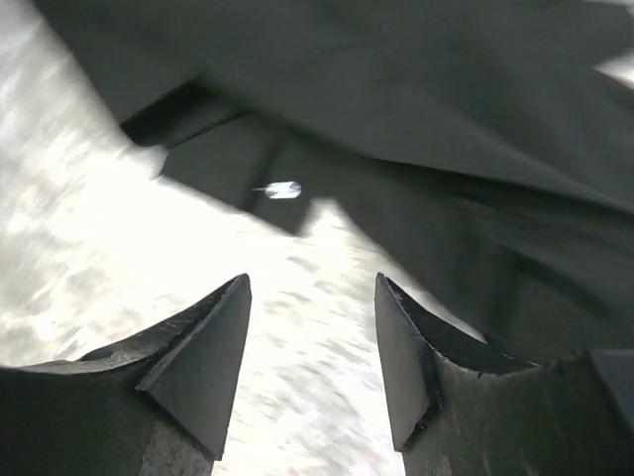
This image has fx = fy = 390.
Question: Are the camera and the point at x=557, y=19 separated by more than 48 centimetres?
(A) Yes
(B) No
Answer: B

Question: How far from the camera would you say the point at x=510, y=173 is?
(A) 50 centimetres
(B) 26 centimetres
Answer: B

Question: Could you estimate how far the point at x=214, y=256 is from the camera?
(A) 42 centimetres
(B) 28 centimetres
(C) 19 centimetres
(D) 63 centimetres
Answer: B

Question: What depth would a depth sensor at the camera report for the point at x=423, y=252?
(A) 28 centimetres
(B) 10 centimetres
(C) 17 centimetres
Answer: A

